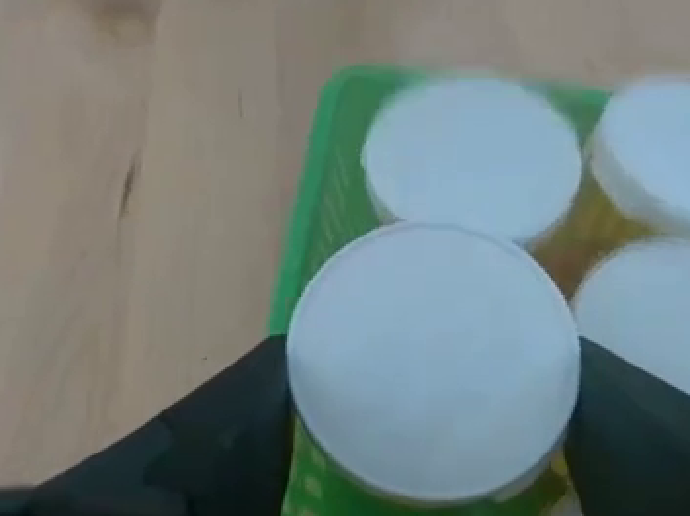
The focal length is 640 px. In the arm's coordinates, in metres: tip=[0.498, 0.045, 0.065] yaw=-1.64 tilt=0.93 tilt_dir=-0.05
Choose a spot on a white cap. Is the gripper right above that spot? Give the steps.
White cap: pixel (325, 382)
Spot straight below the gripper: (422, 379)
Offset right in the image ≈ -0.016 m
Offset up in the image ≈ -0.005 m
Image right, in the arm's axes = (cos(yaw), sin(yaw)) = (cos(-1.64), sin(-1.64)) = (-0.069, -0.998)
Image up, in the arm's axes = (-sin(yaw), cos(yaw)) = (0.998, -0.069)
Move = offset right × image right + offset up × image up = -0.016 × (-0.069, -0.998) + (-0.005) × (0.998, -0.069) = (-0.004, 0.016) m
Target = tip + move = (0.498, 0.045) + (-0.004, 0.016) = (0.494, 0.061) m
Distance to move = √((-0.004)² + 0.016²) = 0.016 m
Lined up (within 0.02 m)? 0.016 < 0.02, so yes
